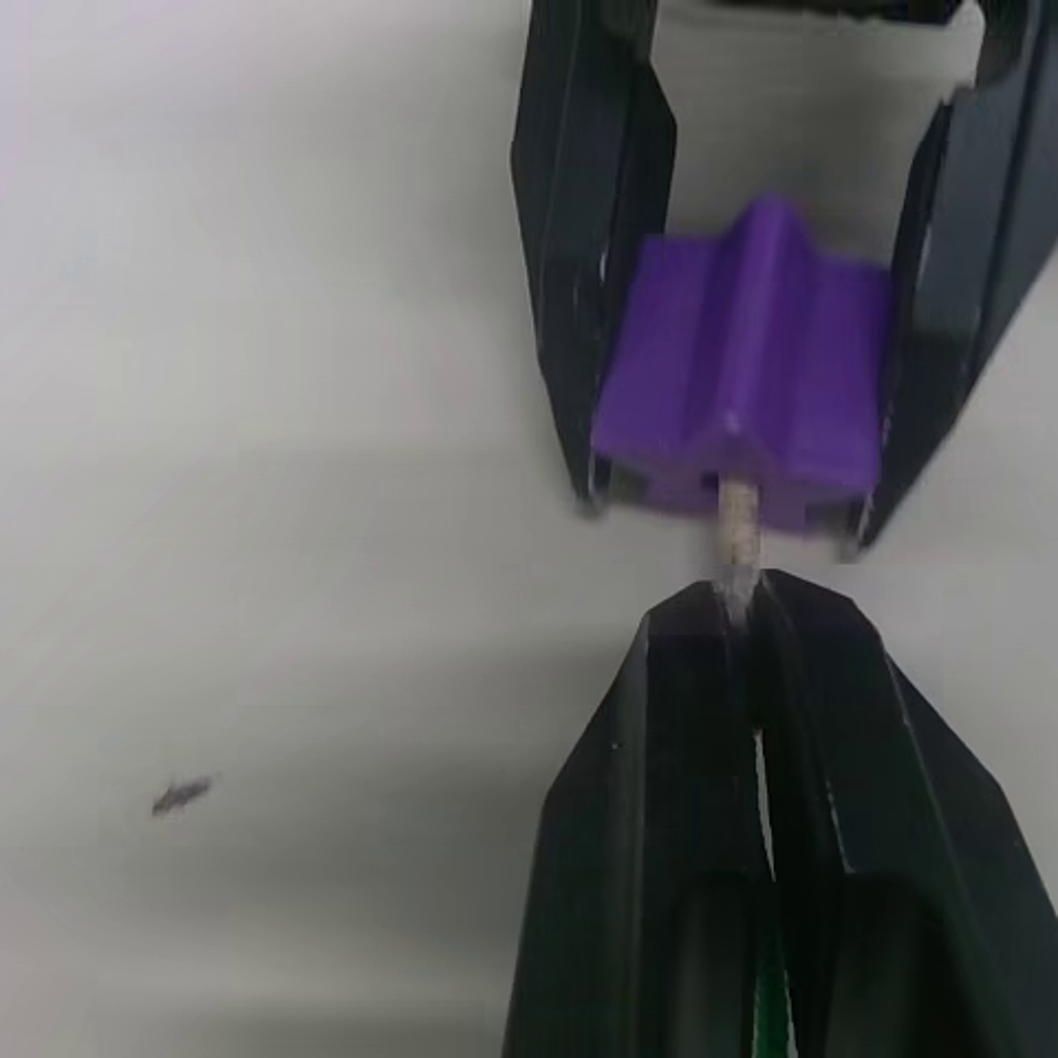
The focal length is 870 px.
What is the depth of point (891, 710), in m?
0.067
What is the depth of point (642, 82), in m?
0.101
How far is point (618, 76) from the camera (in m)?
0.098
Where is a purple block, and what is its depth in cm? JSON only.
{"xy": [746, 362], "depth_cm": 9.1}
